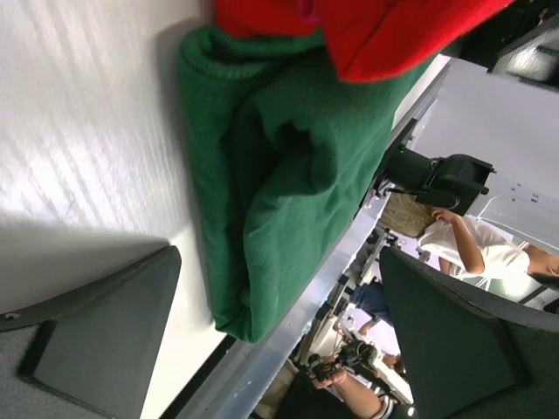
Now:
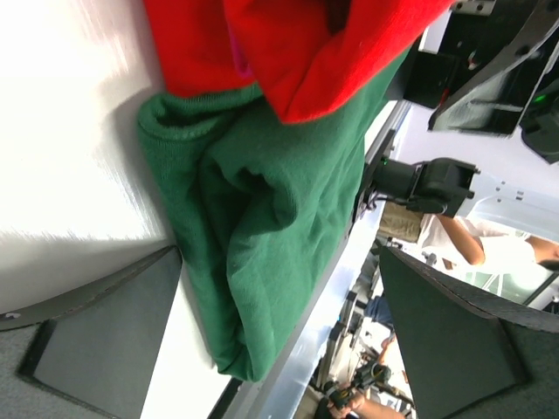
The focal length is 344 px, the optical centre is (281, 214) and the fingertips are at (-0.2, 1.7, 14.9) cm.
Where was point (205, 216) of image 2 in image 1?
[231, 169]
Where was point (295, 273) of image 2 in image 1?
[307, 242]
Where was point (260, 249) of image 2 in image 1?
[282, 211]
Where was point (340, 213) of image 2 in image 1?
[356, 188]
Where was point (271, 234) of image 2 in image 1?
[294, 198]
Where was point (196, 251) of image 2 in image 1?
[214, 203]
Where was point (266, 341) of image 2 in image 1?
[270, 305]
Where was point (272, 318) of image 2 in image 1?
[279, 283]
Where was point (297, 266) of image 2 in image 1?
[310, 235]
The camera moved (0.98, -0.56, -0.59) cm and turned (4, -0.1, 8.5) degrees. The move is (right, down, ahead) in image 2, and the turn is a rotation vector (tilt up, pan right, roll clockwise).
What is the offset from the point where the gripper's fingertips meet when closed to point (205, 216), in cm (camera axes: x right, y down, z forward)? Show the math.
Match in image 1: (231, 169)
Lens distortion: small
Corrected for the turn = (231, 169) rotated by (-4, 0.1, -8.5) degrees = (228, 201)
Parallax in x = 228 - 205 = 23 px
Pixels from centre = 228 - 281 = -53 px
Depth = (focal length * move right - pixels from centre * move ahead) / parallax = (344 * 0.98 - (-53) * (-0.59)) / 23 = (337.12 - 31.27) / 23 = 305.85 / 23 = 13.3 cm
Right of the camera = (x - centre x) * depth / focal length = (205 - 281) * 13.3 / 344 = -2.9 cm
Down from the camera = (y - centre y) * depth / focal length = (216 - 214) * 13.3 / 344 = 0.1 cm
From the fingertips = (right, down, depth) - fingertips = (-2.9, 0.1, 13.3) - (-0.2, 1.7, 14.9) = (-2.7, -1.6, -1.6) cm
Would the fingertips close on that exact spot? no
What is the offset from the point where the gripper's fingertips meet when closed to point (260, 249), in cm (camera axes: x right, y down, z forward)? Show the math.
Match in image 1: (282, 211)
Lens distortion: small
Corrected for the turn = (282, 211) rotated by (-4, 0.1, -8.5) degrees = (284, 235)
Parallax in x = 284 - 260 = 24 px
Pixels from centre = 284 - 281 = 3 px
Depth = (focal length * move right - pixels from centre * move ahead) / parallax = (344 * 0.98 - 3 * (-0.59)) / 24 = (337.12 - (-1.77)) / 24 = 338.89 / 24 = 14.1 cm
Right of the camera = (x - centre x) * depth / focal length = (260 - 281) * 14.1 / 344 = -0.9 cm
Down from the camera = (y - centre y) * depth / focal length = (249 - 214) * 14.1 / 344 = 1.4 cm
From the fingertips = (right, down, depth) - fingertips = (-0.9, 1.4, 14.1) - (-0.2, 1.7, 14.9) = (-0.7, -0.3, -0.8) cm
Would the fingertips close on that exact spot? yes
